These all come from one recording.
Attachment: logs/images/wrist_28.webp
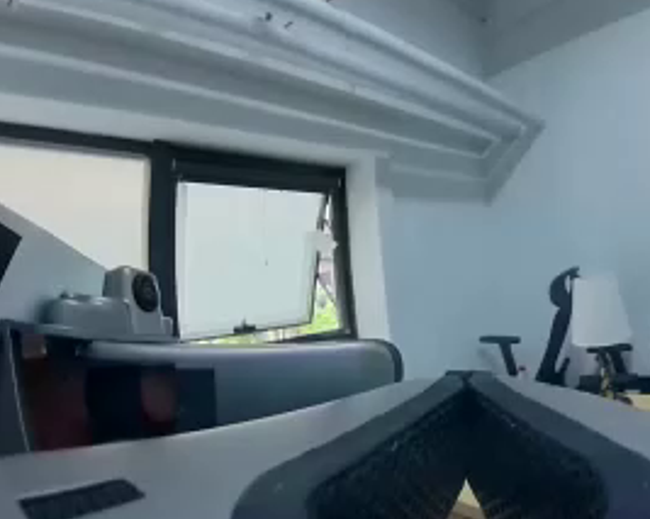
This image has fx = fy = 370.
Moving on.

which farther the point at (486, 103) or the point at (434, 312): The point at (434, 312).
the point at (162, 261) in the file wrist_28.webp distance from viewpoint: 1.53 m.
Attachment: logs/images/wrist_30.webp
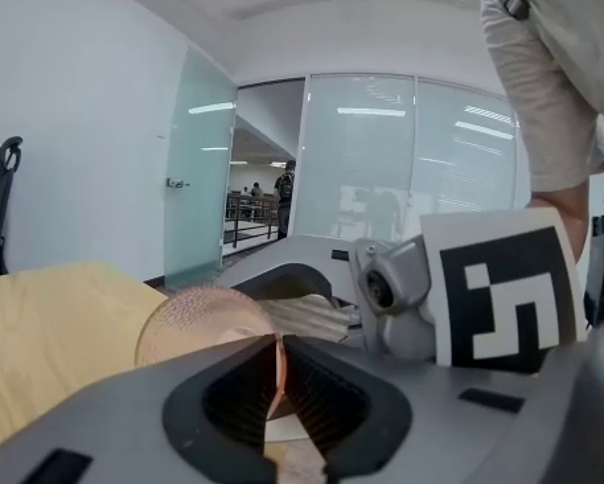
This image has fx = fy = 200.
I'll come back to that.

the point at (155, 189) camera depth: 1.35 m.
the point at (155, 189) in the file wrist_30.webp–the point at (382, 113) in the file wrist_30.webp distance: 2.15 m.
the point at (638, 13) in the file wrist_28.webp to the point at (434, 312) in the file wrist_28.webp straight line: 2.07 m.
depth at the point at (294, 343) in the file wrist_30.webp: 0.09 m.
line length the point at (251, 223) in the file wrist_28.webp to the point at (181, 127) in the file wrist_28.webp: 0.60 m.
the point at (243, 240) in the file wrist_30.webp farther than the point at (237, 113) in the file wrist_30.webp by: 1.16 m.
